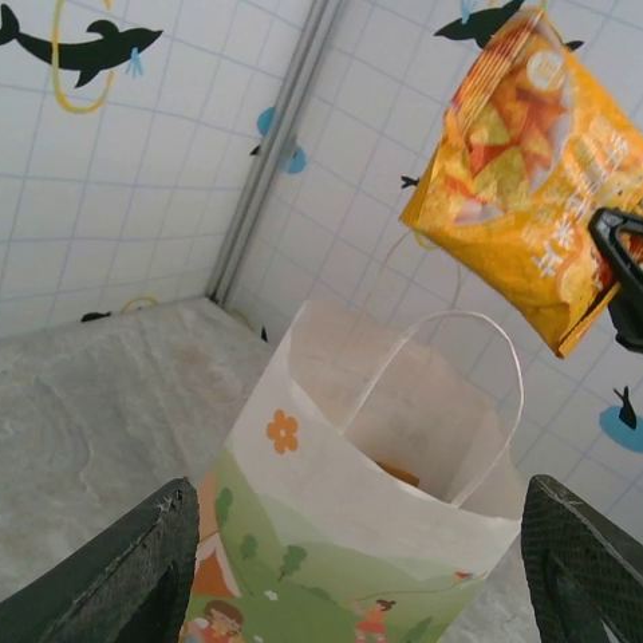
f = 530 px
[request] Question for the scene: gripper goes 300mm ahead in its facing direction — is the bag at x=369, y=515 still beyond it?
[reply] nope
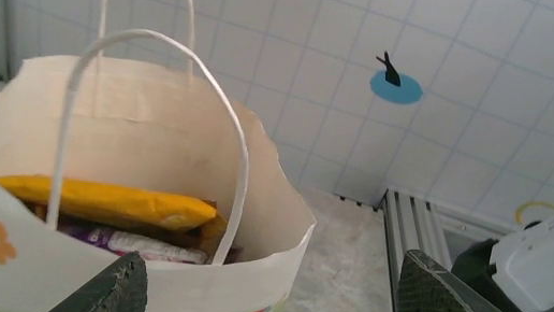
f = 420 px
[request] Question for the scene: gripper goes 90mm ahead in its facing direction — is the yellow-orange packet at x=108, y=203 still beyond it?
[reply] yep
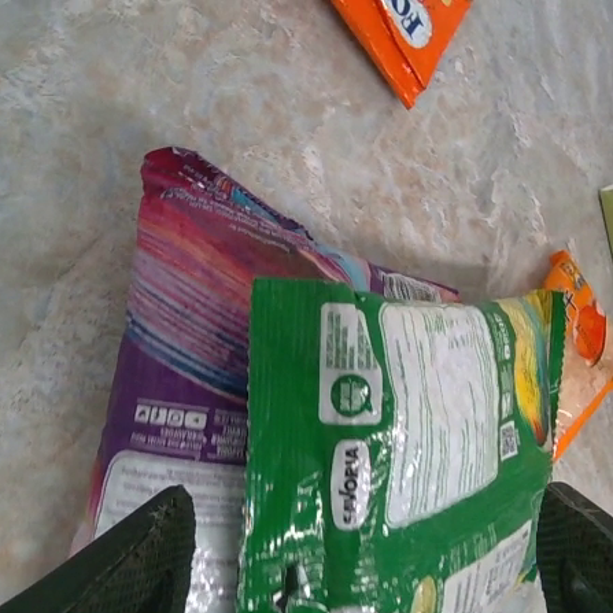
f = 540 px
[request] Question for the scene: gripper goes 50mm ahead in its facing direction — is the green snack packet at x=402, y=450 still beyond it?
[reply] nope
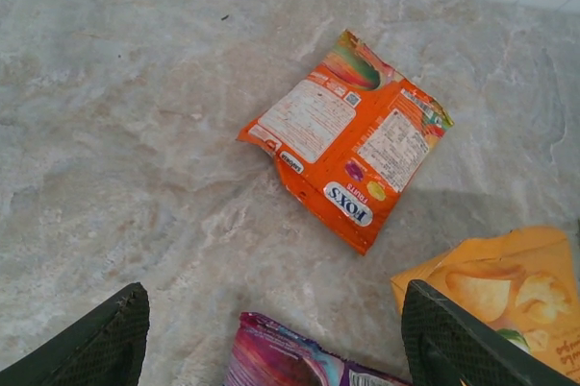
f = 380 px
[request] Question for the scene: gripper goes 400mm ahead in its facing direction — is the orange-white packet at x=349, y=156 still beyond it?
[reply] nope
